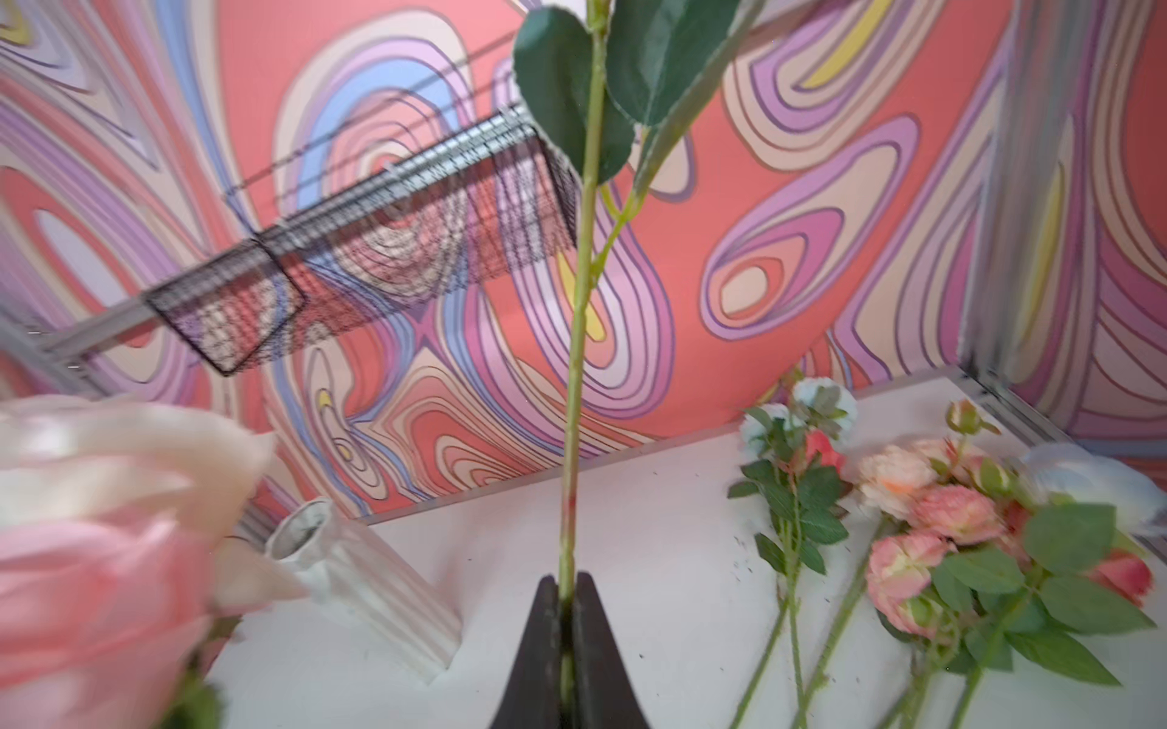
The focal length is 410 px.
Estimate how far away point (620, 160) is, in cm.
9.0
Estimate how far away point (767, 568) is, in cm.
42.5
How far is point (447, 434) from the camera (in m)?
0.675
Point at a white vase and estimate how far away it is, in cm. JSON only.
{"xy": [358, 578], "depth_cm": 39.6}
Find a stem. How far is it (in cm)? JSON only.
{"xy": [848, 605], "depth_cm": 37.4}
